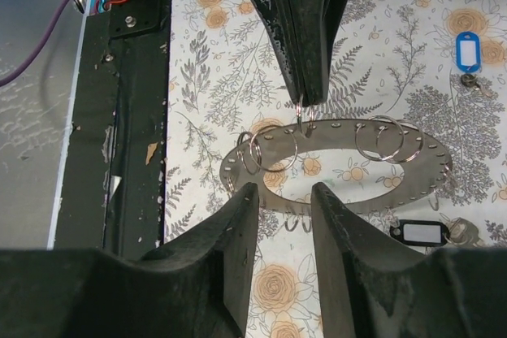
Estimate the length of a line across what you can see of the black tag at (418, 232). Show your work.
True size ≈ 4.8 cm
Opposite edges: (390, 232), (449, 234)
Size in the image = √((449 − 390)² + (234 − 232)²) = 59 px
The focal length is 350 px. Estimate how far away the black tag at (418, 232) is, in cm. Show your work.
Depth = focal length × true size / size in the image = 350 × 4.8 / 59 = 28.5 cm
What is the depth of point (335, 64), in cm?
37.8
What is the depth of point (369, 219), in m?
0.318
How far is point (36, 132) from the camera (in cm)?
42.4
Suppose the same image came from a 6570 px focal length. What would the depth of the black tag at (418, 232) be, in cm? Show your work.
Depth = focal length × true size / size in the image = 6570 × 4.8 / 59 = 534.5 cm
